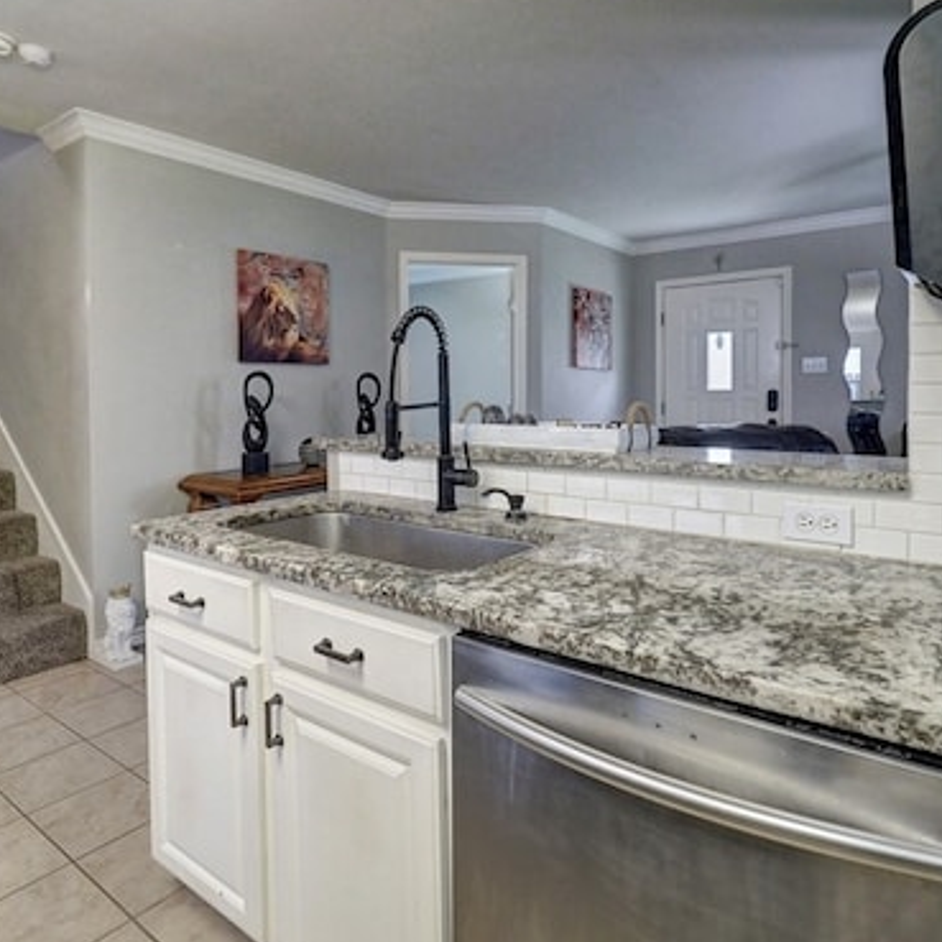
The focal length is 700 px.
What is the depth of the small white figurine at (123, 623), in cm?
301.4
